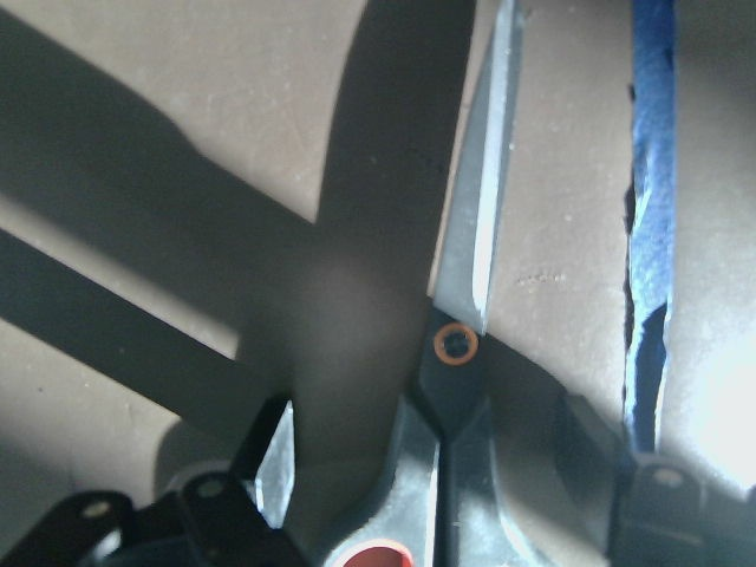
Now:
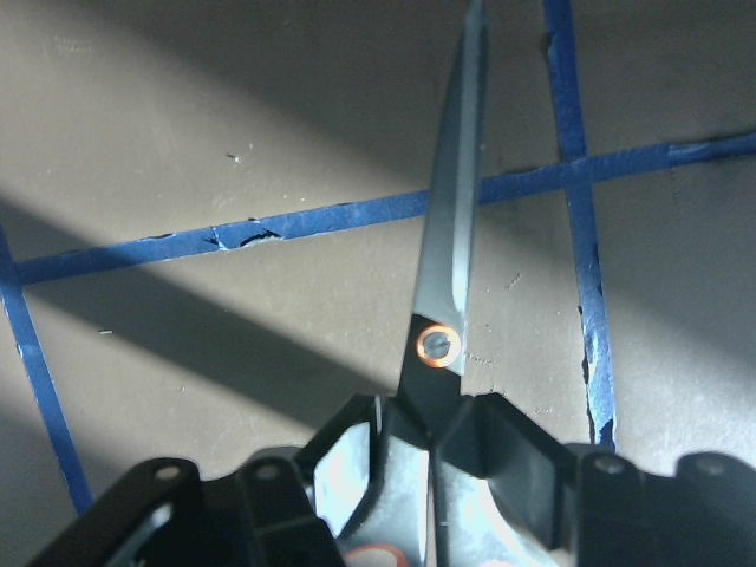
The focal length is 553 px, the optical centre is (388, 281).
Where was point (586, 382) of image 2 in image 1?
[628, 230]
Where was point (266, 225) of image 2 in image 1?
out of view
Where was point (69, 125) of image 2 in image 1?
out of view
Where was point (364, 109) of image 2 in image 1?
out of view
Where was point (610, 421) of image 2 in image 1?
[661, 306]
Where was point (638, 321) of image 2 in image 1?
[728, 126]
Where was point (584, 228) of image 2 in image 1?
out of view
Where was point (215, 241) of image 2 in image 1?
out of view
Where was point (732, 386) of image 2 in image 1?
out of view
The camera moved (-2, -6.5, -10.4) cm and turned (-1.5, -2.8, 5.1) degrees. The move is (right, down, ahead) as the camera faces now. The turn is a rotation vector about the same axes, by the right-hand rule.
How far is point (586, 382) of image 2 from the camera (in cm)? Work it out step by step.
Match in image 1: (628, 230)
Lens distortion: small
With the camera's turn undone = (628, 230) rotated by (1.5, 2.8, -5.1) degrees = (655, 191)
Parallax in y = 191 - 382 = -191 px
Pixels from centre = 191 - 281 = -90 px
Depth = (focal length * move down - pixels from centre * move ahead) / parallax = (553 * (-6.5) - (-90) * (-10.4)) / (-191) = (-3594.5 - 936) / (-191) = -4530.5 / (-191) = 23.7 cm
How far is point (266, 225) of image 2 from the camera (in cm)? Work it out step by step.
Match in image 1: out of view, so can't triangulate
Depth ≈ 22.4 cm
